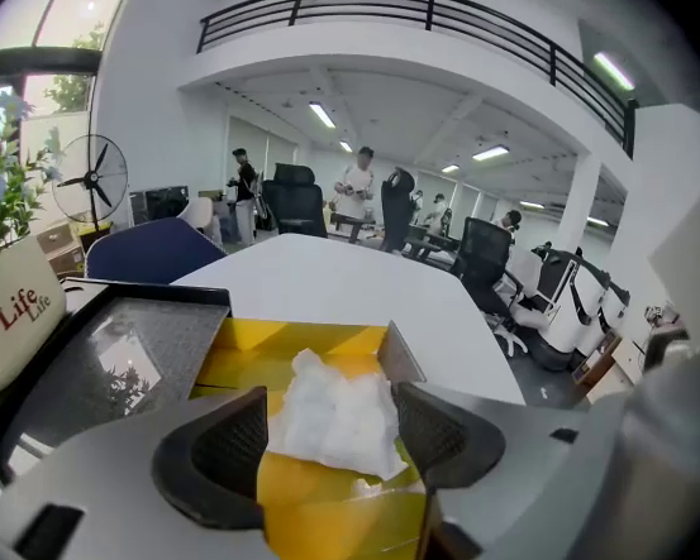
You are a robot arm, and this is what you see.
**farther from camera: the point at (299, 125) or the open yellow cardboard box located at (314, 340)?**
point at (299, 125)

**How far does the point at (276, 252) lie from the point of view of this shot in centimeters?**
48.4

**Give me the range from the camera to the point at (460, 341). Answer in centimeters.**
29.3

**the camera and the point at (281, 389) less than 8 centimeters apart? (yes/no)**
no

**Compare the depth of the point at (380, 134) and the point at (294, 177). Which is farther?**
point at (380, 134)

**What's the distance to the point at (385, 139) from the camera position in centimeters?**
419.2

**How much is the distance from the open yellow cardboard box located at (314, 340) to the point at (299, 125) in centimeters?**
593.3

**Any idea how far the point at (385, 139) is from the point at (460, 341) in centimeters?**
536.0

